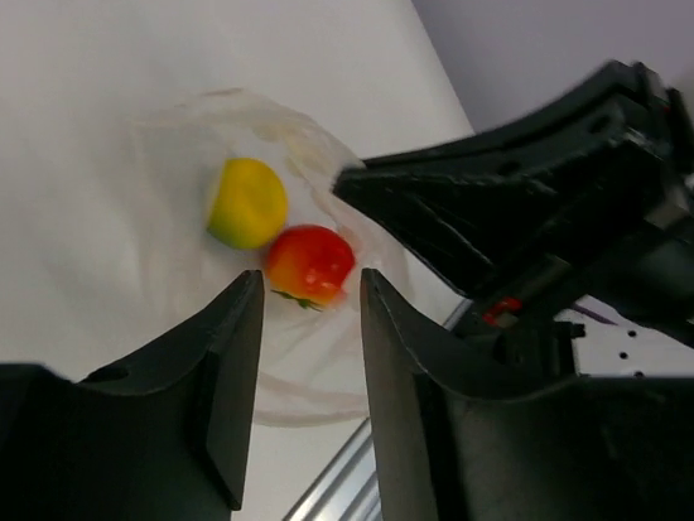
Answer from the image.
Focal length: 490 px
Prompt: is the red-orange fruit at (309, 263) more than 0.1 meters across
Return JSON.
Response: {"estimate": false}

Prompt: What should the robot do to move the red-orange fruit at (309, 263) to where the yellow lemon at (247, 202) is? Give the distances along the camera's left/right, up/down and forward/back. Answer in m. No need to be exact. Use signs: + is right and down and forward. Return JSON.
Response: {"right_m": -0.05, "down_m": -0.05, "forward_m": -0.02}

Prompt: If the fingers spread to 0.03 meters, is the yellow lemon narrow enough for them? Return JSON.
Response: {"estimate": false}

